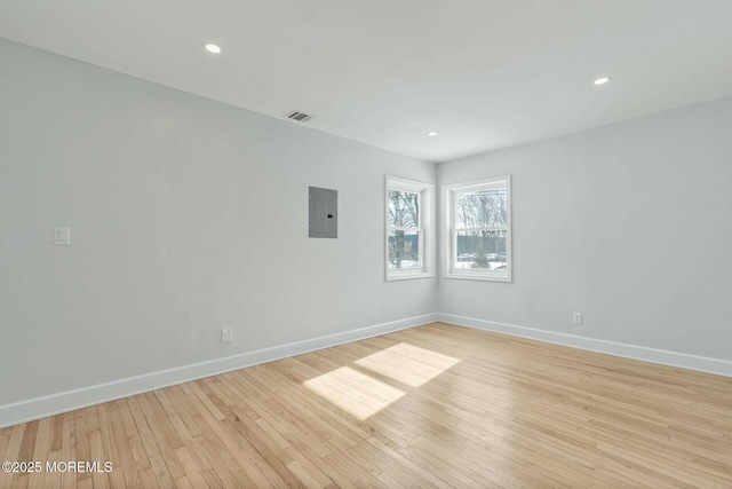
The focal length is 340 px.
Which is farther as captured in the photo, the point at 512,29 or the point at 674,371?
the point at 674,371

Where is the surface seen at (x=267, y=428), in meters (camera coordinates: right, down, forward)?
(-0.65, 1.20, 2.20)

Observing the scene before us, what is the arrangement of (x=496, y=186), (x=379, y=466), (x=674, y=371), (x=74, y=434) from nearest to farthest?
(x=379, y=466) < (x=74, y=434) < (x=674, y=371) < (x=496, y=186)

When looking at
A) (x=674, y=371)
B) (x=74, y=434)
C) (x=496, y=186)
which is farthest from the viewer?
(x=496, y=186)

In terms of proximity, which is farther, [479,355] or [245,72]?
[479,355]

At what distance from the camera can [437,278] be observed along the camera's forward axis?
545cm

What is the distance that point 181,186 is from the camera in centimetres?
299

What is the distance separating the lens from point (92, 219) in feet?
8.46

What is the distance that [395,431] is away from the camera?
216 cm

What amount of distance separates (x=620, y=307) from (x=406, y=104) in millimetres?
3185

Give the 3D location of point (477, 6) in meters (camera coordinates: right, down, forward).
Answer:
(0.65, -1.38, 1.95)

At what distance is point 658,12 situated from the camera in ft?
6.53

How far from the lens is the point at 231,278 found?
10.8ft

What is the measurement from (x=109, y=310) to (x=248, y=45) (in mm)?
2266

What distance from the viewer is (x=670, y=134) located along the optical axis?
3.41m

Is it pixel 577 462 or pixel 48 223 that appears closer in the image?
pixel 577 462

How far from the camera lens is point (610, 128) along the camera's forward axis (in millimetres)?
3770

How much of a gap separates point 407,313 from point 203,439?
3.37 m

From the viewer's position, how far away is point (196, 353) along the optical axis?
3062mm

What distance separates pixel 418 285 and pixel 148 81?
4056 millimetres

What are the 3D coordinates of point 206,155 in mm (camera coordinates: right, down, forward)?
(-1489, -832, 3137)

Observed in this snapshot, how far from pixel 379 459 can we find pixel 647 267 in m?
3.46

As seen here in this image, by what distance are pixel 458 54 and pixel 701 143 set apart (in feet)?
8.98
